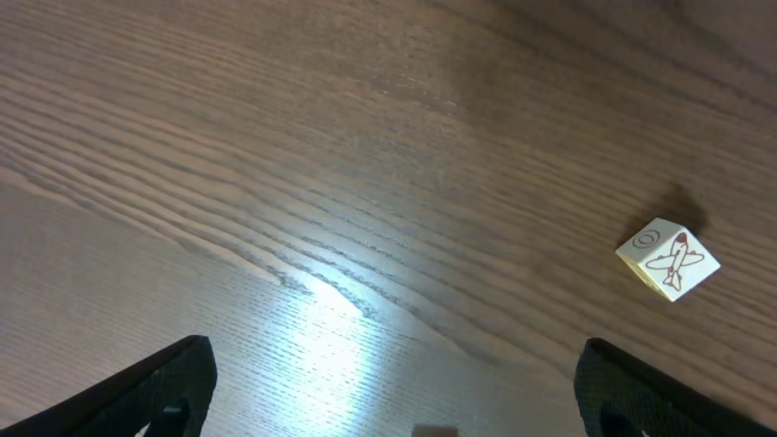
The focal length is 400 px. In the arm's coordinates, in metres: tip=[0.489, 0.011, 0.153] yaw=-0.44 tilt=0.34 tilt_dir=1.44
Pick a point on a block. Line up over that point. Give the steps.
Block: pixel (664, 254)
Where the gripper would land: (416, 238)
Error right in the picture: about 0.132 m
Error up in the picture: about 0.001 m
Picture right, in the arm's axes = (cos(yaw), sin(yaw)) = (cos(-0.44), sin(-0.44)) = (0.905, -0.426)
Picture up, in the arm's axes = (-sin(yaw), cos(yaw)) = (0.426, 0.905)
Move = error right * picture right + error up * picture up = 0.132 * (0.905, -0.426) + 0.001 * (0.426, 0.905) = (0.120, -0.055) m
Goal = tip + move = (0.489, 0.011) + (0.120, -0.055) = (0.609, -0.044) m
Distance to move = sqrt(0.120^2 + (-0.055)^2) = 0.132 m
Lined up before moving (within 0.02 m)? 0.132 >= 0.02, so no
